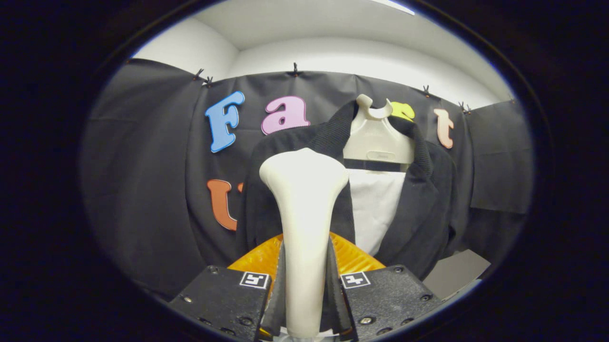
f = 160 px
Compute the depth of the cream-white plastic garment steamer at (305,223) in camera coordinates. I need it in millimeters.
114
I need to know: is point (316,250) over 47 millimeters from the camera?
yes
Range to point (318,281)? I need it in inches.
3.6
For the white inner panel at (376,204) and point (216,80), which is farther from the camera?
point (216,80)
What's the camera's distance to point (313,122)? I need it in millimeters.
646
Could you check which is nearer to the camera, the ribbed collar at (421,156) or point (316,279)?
point (316,279)
